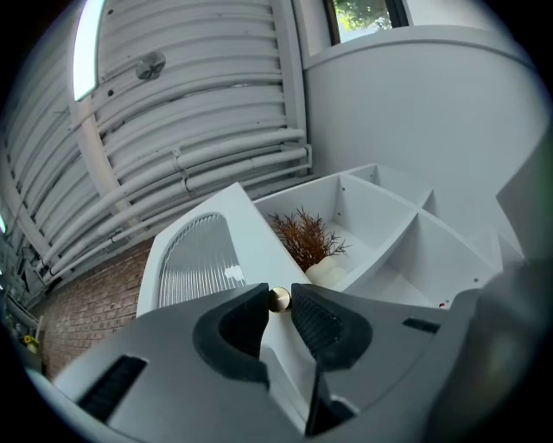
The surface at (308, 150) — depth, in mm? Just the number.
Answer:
1051
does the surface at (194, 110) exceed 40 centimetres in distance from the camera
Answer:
yes
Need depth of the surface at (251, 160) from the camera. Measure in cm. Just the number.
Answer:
89.1
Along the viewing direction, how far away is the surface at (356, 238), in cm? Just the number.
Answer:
52.2
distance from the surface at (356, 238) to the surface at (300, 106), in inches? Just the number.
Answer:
47.0
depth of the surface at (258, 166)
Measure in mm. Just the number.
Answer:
918
